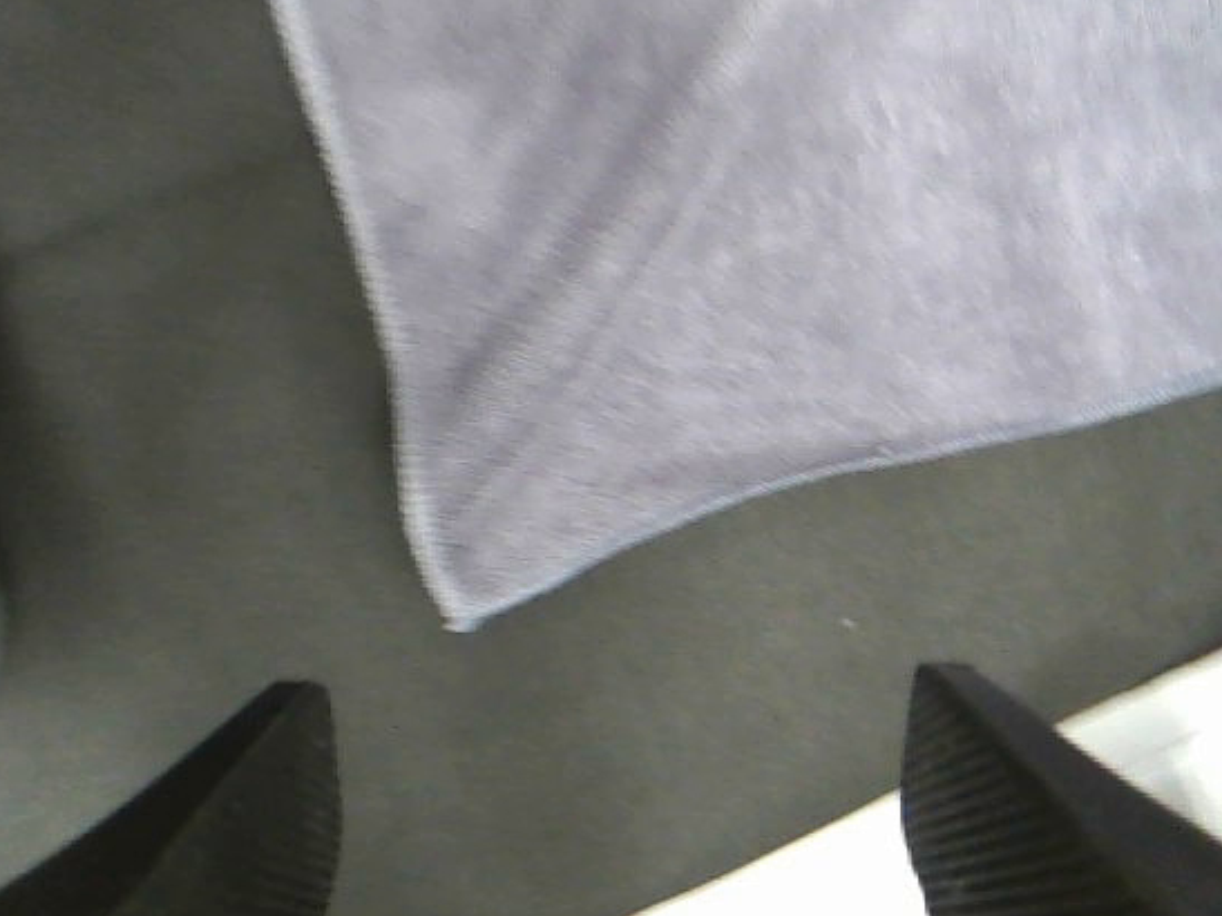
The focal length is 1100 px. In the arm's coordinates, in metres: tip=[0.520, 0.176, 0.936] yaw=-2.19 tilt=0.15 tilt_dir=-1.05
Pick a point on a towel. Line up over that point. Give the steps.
Towel: pixel (841, 244)
Spot straight below the gripper: (556, 415)
Offset right in the image ≈ 0.081 m
Offset up in the image ≈ 0.049 m
Image right, in the arm's axes = (cos(yaw), sin(yaw)) = (cos(-2.19), sin(-2.19)) = (-0.580, -0.814)
Image up, in the arm's axes = (-sin(yaw), cos(yaw)) = (0.814, -0.580)
Move = offset right * image right + offset up * image up = 0.081 * (-0.580, -0.814) + 0.049 * (0.814, -0.580) = (-0.007, -0.094) m
Goal = tip + move = (0.520, 0.176) + (-0.007, -0.094) = (0.513, 0.082) m
Length of the move = sqrt((-0.007)^2 + (-0.094)^2) = 0.094 m
Lined up before the move (within 0.02 m)? 0.094 >= 0.02, so no
